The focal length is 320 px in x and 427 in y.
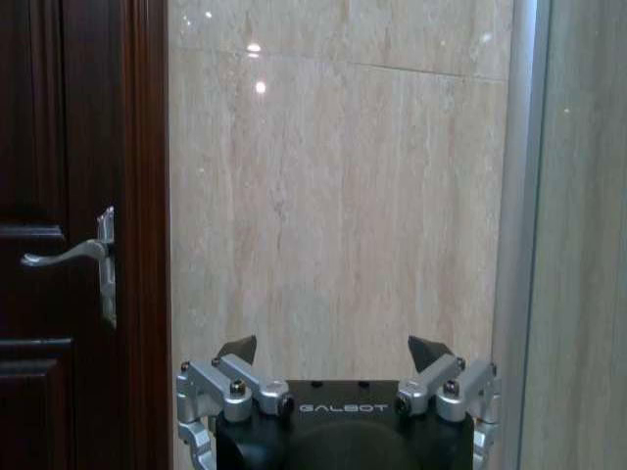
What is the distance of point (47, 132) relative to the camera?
20.04 inches

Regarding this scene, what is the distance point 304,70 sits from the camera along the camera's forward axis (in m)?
0.460

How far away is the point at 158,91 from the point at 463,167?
0.457 m

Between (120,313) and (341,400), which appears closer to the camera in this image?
(341,400)

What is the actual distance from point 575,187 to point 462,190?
20.5cm

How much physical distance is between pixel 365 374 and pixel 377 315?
0.244 feet

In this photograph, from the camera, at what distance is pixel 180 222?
451 millimetres

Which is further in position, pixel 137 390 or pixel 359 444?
pixel 137 390

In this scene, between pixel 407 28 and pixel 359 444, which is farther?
pixel 407 28

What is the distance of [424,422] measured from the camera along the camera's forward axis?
0.124 m

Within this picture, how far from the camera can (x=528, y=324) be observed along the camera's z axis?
0.501 meters

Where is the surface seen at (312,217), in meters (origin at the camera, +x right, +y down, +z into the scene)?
(-0.007, -0.023, 0.478)

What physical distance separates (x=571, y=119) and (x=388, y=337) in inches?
15.88

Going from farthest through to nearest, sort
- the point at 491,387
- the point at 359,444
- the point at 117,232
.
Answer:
the point at 117,232
the point at 491,387
the point at 359,444

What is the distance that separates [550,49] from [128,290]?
66.5cm

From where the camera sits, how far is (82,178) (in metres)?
0.520

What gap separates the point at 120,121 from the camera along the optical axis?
0.424 m

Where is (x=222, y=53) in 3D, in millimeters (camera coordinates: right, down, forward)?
(-131, -194, 443)

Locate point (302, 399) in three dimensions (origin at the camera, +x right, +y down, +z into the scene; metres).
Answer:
(-0.006, 0.051, 0.133)

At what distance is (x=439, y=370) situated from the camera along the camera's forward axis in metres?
0.142

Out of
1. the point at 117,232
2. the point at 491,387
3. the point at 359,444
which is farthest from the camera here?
the point at 117,232

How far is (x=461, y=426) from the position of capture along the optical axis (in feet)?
0.411

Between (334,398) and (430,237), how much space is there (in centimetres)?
41.6
